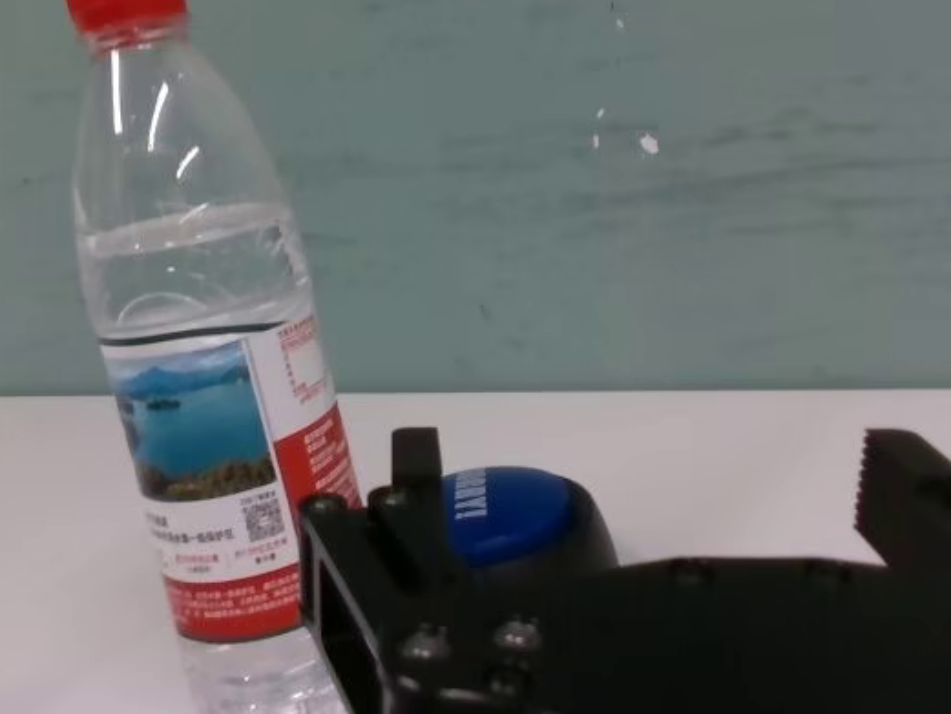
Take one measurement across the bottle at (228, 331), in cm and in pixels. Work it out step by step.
Physical size ≈ 5.9 cm
Opposite edges: (105, 362), (313, 310)
Apparent size = √((313 - 105)² + (362 - 310)²) = 214 px
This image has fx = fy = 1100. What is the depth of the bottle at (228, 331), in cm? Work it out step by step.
Depth = focal length · physical size / apparent size = 1100 · 5.9 / 214 = 30.3 cm
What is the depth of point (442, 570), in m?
0.130
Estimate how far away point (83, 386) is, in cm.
80.0
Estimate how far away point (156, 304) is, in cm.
29.2
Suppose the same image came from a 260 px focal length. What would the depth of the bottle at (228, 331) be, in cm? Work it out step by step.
Depth = focal length · physical size / apparent size = 260 · 5.9 / 214 = 7.2 cm
